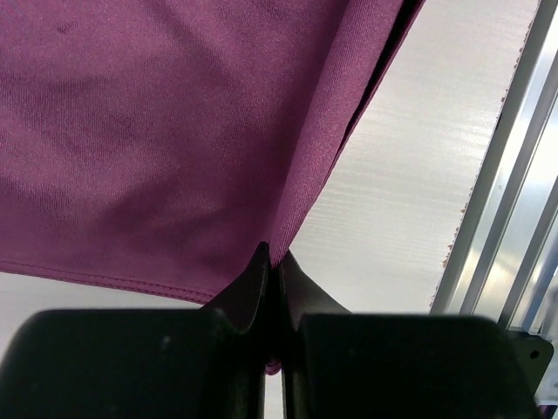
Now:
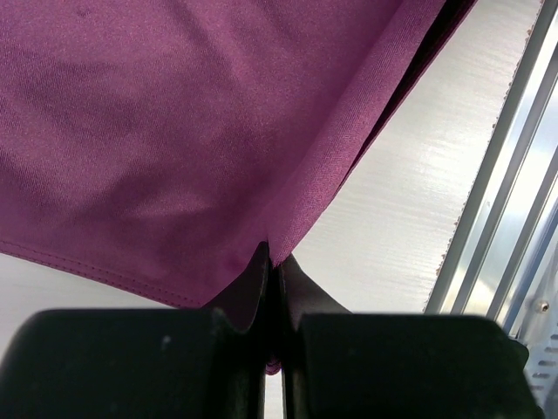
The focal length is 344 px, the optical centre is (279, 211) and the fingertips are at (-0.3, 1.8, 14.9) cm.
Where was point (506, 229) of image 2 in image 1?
[523, 213]
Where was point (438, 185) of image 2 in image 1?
[441, 170]
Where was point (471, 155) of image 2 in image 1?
[477, 135]
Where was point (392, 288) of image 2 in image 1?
[395, 282]
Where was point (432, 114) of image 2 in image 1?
[430, 91]
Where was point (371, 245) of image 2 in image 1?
[368, 238]
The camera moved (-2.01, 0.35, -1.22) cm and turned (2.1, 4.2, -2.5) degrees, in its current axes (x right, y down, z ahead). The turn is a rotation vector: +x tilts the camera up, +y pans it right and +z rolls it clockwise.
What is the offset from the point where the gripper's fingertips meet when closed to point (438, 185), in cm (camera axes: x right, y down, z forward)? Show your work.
Match in image 1: (441, 170)
Lens distortion: small
Without the rotation = (441, 170) rotated by (-2.1, -4.2, 2.5) degrees = (412, 190)
Disparity in x = 412 - 438 = -26 px
Pixels from centre = 412 - 279 = 133 px
Depth = (focal length * move right - pixels from centre * move ahead) / disparity = (344 * (-2.01) - 133 * (-1.22)) / (-26) = (-691.44 - (-162.26)) / (-26) = -529.18 / (-26) = 20.4 cm
Right of the camera = (x - centre x) * depth / focal length = (438 - 279) * 20.4 / 344 = 9.4 cm
Down from the camera = (y - centre y) * depth / focal length = (185 - 211) * 20.4 / 344 = -1.5 cm
From the fingertips = (right, down, depth) - fingertips = (9.4, -1.5, 20.4) - (-0.3, 1.8, 14.9) = (9.7, -3.3, 5.5) cm
Between the fingers? no
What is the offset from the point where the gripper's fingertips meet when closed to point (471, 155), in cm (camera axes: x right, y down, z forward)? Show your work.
Match in image 1: (477, 135)
Lens distortion: small
Without the rotation = (477, 135) rotated by (-2.1, -4.2, 2.5) degrees = (446, 159)
Disparity in x = 446 - 471 = -25 px
Pixels from centre = 446 - 279 = 167 px
Depth = (focal length * move right - pixels from centre * move ahead) / disparity = (344 * (-2.01) - 167 * (-1.22)) / (-25) = (-691.44 - (-203.74)) / (-25) = -487.7 / (-25) = 19.5 cm
Right of the camera = (x - centre x) * depth / focal length = (471 - 279) * 19.5 / 344 = 10.9 cm
Down from the camera = (y - centre y) * depth / focal length = (155 - 211) * 19.5 / 344 = -3.2 cm
From the fingertips = (right, down, depth) - fingertips = (10.9, -3.2, 19.5) - (-0.3, 1.8, 14.9) = (11.2, -5.0, 4.6) cm
Between the fingers? no
